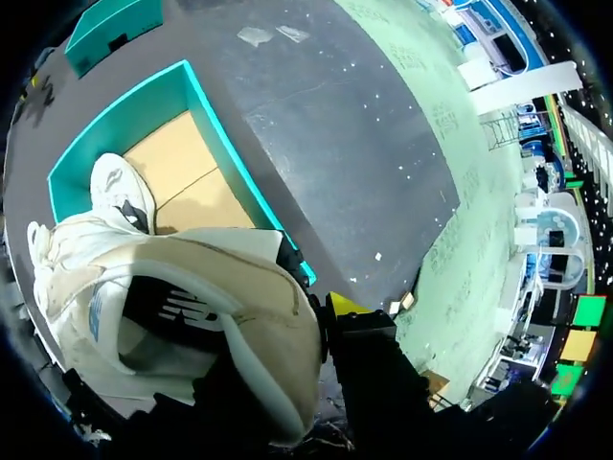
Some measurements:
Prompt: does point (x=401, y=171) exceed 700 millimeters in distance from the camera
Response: yes

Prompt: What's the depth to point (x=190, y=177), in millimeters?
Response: about 311 millimeters

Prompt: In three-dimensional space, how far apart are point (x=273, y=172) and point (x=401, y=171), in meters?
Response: about 1.076 meters

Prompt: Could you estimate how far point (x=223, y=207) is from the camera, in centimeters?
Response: about 33.5 centimeters

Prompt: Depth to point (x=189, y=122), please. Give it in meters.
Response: about 0.305 meters

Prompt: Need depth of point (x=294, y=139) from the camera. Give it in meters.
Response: about 1.209 meters

